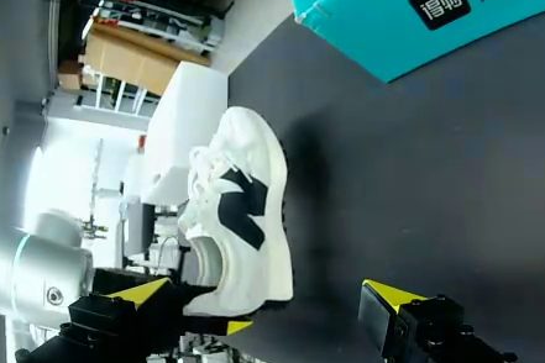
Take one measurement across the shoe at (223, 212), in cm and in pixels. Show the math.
Physical size: about 12.3 cm
Endpoints: (181, 215), (280, 209)
Apparent size = sqrt((280 - 181)^2 + (215 - 209)^2) = 99 px
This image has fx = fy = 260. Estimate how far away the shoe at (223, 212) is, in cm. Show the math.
Depth = focal length * physical size / apparent size = 260 * 12.3 / 99 = 32.3 cm
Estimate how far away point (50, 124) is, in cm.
361.1
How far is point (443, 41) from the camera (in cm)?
20.4
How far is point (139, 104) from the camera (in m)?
4.430
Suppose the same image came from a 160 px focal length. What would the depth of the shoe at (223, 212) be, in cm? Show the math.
Depth = focal length * physical size / apparent size = 160 * 12.3 / 99 = 19.9 cm
